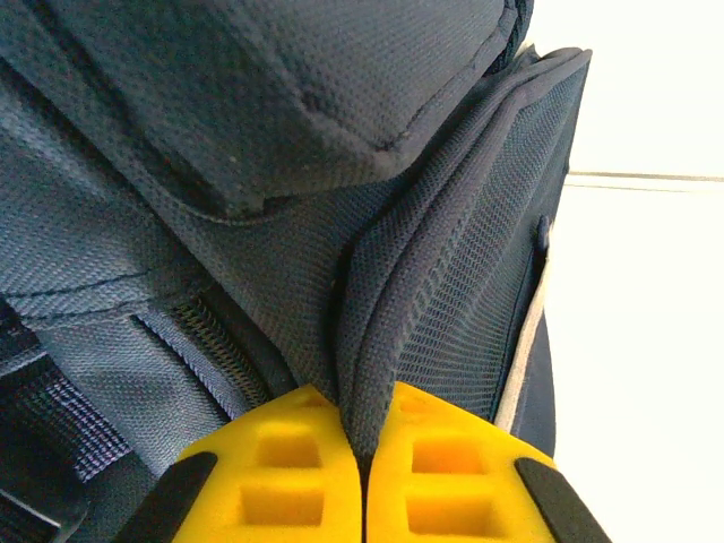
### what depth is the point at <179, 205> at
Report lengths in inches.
2.5 inches

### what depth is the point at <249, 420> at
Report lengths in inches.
2.9 inches

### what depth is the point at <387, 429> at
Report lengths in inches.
2.8 inches

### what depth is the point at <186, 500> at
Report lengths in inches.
2.1 inches

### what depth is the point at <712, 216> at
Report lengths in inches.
23.8 inches

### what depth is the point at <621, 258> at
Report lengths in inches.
25.3 inches

